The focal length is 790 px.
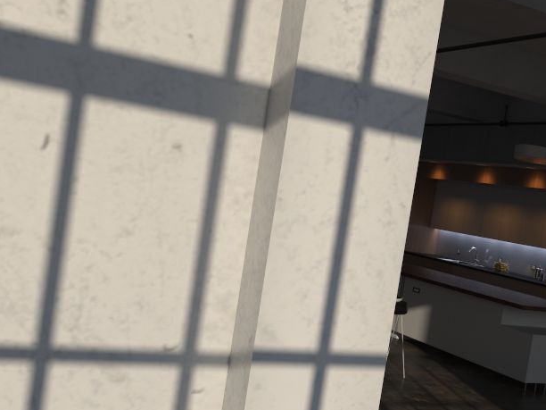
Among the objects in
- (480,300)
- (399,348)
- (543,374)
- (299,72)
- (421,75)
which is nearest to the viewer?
(299,72)

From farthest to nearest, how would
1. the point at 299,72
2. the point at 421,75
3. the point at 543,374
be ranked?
the point at 543,374
the point at 421,75
the point at 299,72

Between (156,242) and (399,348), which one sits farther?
(399,348)

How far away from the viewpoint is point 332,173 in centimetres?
200

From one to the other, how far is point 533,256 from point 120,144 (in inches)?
460

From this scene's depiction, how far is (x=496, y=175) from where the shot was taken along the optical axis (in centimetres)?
1255

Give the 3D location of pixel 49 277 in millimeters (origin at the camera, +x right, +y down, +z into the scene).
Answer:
(-515, 168, 1865)

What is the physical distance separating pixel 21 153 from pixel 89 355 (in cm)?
50

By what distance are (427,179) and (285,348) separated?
1308cm

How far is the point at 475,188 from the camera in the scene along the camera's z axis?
45.3 feet

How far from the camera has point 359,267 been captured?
6.77 feet

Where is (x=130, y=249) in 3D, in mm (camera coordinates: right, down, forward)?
(-343, 109, 1941)

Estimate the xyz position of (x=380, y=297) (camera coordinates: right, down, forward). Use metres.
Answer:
(0.29, 0.25, 2.10)

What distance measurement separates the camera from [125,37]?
1.90 m

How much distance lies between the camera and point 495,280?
12.2 metres

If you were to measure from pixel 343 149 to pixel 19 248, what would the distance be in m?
0.81

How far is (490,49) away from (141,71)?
26.8ft

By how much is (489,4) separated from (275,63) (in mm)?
4479

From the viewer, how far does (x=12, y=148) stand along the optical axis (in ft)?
5.94

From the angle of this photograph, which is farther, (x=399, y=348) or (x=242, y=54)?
(x=399, y=348)

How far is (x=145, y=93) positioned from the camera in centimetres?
193

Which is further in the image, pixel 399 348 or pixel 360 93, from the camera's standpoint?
pixel 399 348

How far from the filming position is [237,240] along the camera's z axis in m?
2.06
